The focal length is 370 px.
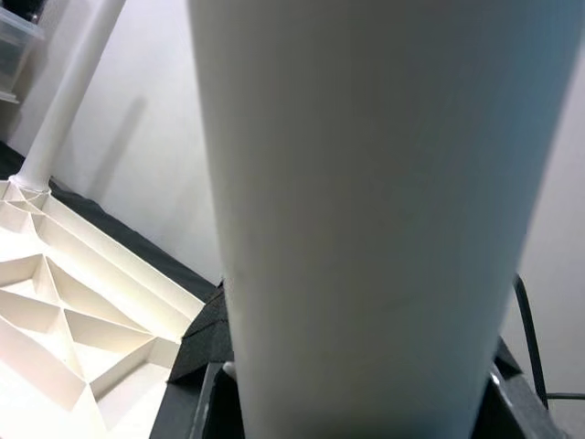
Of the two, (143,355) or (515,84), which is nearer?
(515,84)

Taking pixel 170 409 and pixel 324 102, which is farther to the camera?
pixel 170 409

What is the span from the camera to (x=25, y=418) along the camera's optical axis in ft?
0.880

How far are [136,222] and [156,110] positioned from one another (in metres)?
0.217

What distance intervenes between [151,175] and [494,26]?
0.732 metres

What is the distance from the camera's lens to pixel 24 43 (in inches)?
26.70

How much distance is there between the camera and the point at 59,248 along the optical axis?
489 mm

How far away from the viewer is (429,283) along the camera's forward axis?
4.8cm

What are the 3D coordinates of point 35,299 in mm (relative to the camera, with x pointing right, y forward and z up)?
(-240, 343, -73)

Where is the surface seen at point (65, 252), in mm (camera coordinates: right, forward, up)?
(-301, 487, -42)

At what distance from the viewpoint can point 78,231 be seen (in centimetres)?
53.0

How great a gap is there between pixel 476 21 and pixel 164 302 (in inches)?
19.39

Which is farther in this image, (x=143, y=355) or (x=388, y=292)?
(x=143, y=355)

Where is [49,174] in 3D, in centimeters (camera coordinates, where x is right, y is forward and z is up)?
(-37.2, 56.3, 7.1)

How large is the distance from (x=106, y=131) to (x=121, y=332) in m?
0.472

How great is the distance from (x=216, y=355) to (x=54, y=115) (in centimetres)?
60.9

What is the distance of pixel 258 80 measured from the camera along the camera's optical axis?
0.042 m

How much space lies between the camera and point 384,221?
45mm

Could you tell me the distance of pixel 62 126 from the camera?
548 mm

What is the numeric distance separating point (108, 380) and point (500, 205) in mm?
374

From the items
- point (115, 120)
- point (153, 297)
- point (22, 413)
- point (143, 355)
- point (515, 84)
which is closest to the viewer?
point (515, 84)

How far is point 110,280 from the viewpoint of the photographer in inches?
18.96

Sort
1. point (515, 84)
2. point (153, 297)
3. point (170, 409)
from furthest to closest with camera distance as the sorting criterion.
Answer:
1. point (153, 297)
2. point (170, 409)
3. point (515, 84)
